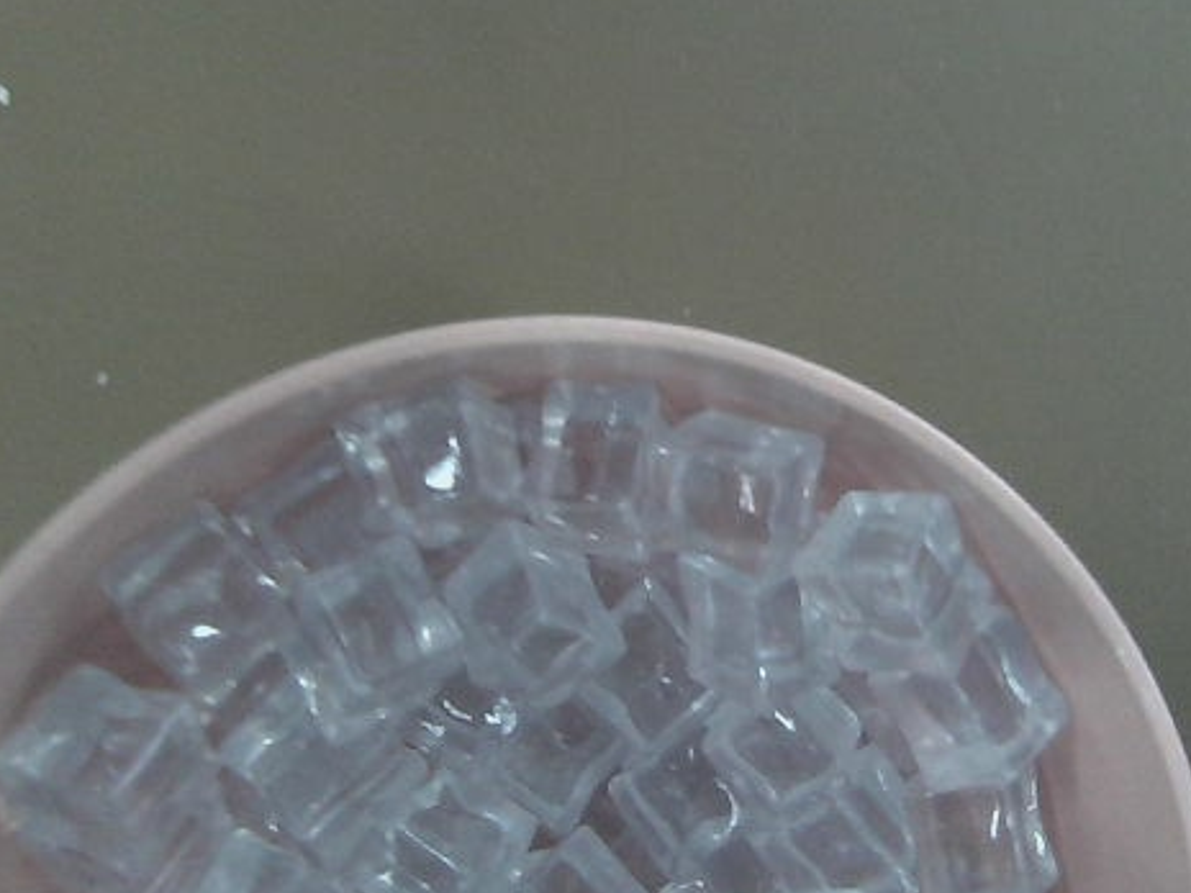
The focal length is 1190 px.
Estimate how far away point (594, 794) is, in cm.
21.2
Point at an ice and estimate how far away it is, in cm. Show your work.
Position in the image: (106, 776)
Endpoints: (35, 706), (198, 869)
Span in the image = sqrt((198 - 35)^2 + (869 - 706)^2) = 231 px
Physical span: about 3.7 cm
Depth = focal length * physical span / span in the image = 1190 * 3.7 / 231 = 19.1 cm
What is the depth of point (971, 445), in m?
0.281
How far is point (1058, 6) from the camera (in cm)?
28.4
